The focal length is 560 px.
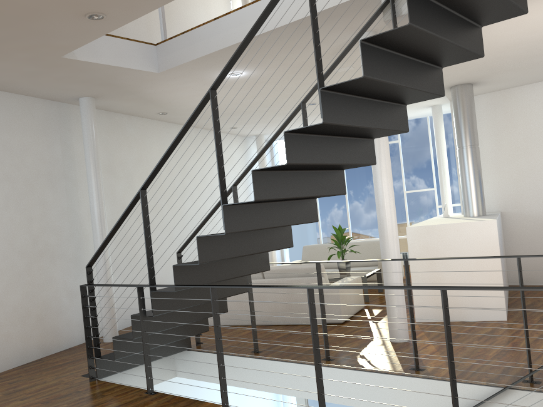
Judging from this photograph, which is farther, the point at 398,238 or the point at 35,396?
the point at 398,238

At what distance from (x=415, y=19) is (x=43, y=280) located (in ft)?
13.5

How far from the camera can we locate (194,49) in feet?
14.9

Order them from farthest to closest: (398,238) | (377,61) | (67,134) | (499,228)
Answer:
1. (67,134)
2. (499,228)
3. (398,238)
4. (377,61)

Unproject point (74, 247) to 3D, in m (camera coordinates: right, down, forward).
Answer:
(-1.95, 0.43, 5.52)

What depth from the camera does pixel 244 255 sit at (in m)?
3.60

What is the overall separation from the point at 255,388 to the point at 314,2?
2.92m

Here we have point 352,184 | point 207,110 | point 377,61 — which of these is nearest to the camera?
point 377,61

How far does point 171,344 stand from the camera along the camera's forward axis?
461cm

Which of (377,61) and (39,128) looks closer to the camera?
(377,61)

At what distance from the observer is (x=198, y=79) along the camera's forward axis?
522 cm

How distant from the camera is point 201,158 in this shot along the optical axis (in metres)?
7.92

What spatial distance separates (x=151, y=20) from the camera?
23.5 feet

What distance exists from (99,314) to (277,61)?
3.14 m

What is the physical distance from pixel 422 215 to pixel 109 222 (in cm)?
531

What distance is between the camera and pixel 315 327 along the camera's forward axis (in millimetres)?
2735

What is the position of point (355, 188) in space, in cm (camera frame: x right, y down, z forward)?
(146, -27, 964)

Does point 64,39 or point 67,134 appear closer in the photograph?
point 64,39

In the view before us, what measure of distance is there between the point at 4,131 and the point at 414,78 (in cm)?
367

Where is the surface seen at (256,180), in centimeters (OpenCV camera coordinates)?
(-8, -13, 302)

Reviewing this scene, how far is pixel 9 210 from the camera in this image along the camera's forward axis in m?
4.86

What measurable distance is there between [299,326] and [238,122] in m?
3.52

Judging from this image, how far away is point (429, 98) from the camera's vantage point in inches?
128
